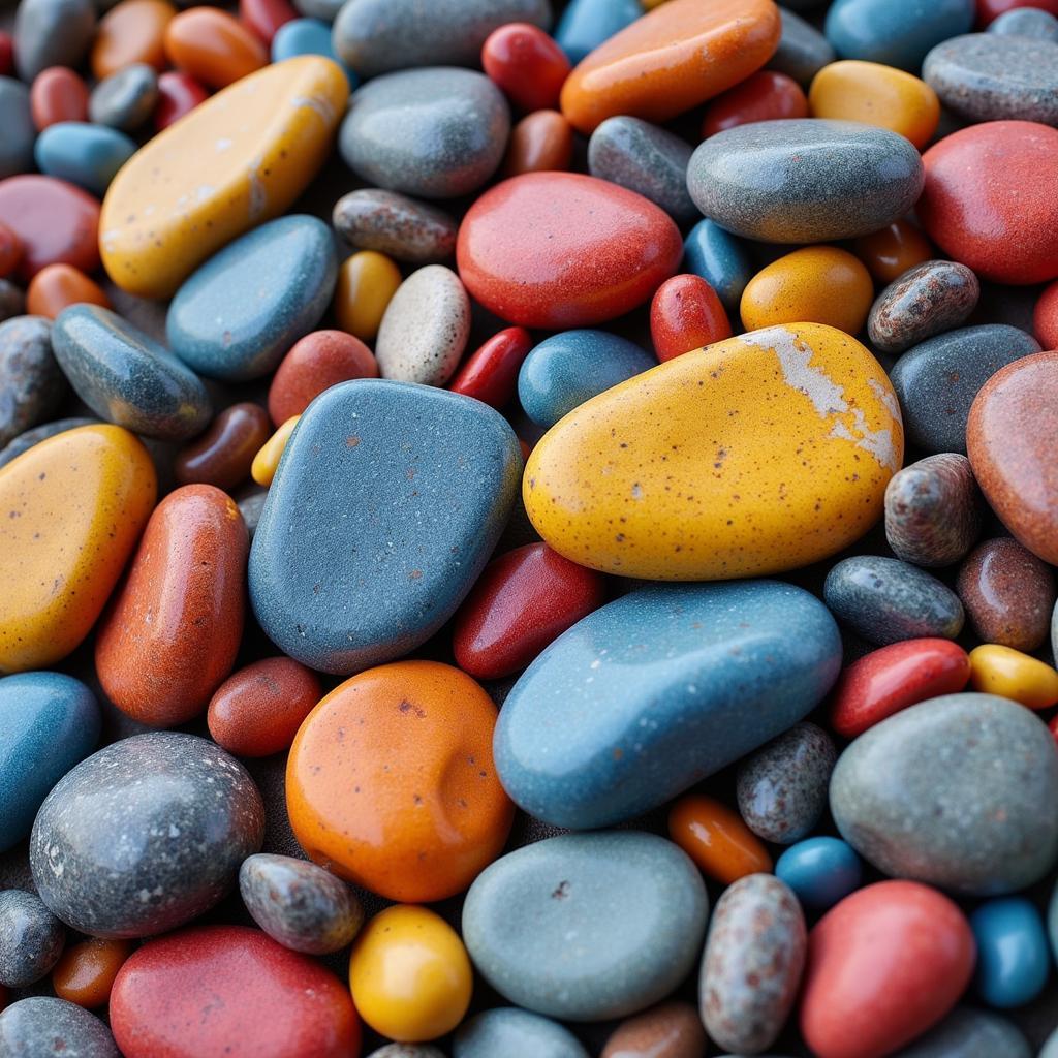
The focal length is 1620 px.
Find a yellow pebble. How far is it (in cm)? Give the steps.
Pixel: (220, 174)
Edge pixels: (107, 269), (341, 70)
Size in pixels = √((341 − 107)² + (269 − 70)²) = 307 px
Real size ≈ 5.0 cm
Distance = focal length × real size ÷ size in pixels = 1620 × 5.0 ÷ 307 = 26.4 cm
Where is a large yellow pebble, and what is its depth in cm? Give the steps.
Pixel: (722, 460)
Edge pixels: (529, 515), (897, 412)
Size in pixels = √((897 − 529)² + (515 − 412)²) = 382 px
Real size ≈ 5.2 cm
Distance = focal length × real size ÷ size in pixels = 1620 × 5.2 ÷ 382 = 22.1 cm
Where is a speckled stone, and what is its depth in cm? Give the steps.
Pixel: (602, 912)
Edge pixels: (467, 937), (708, 904)
Size in pixels = √((708 − 467)² + (937 − 904)²) = 243 px
Real size ≈ 3.1 cm
Distance = focal length × real size ÷ size in pixels = 1620 × 3.1 ÷ 243 = 20.7 cm
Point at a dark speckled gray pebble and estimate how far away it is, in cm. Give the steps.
Pixel: (805, 180)
Edge pixels: (687, 182), (922, 178)
Size in pixels = √((922 − 687)² + (182 − 178)²) = 235 px
Real size ≈ 3.3 cm
Distance = focal length × real size ÷ size in pixels = 1620 × 3.3 ÷ 235 = 22.7 cm
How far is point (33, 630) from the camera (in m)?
0.234
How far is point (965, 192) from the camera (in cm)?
23.3
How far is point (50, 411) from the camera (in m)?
0.260
